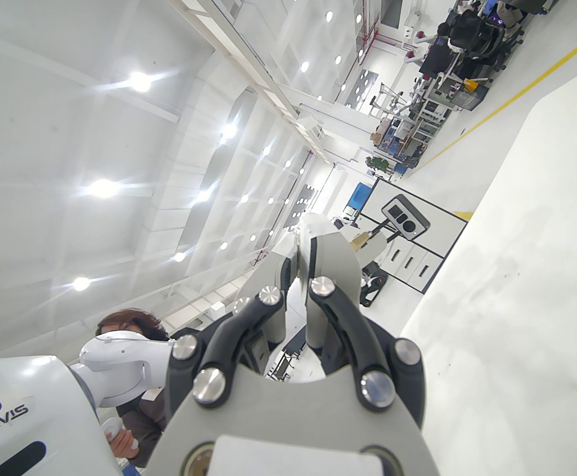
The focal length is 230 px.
Input: By what amount is the point at (278, 82) deeper than the point at (212, 55)? Tell me briefly.
Output: My estimate is 1.43 metres.
Input: By what amount is the point at (200, 194) deeper than the point at (166, 73)? Tell me briefly.
Output: My estimate is 1.81 metres.
Input: By what amount is the point at (292, 170) deeper than the point at (184, 208)? Tell me briefly.
Output: My estimate is 2.67 metres.
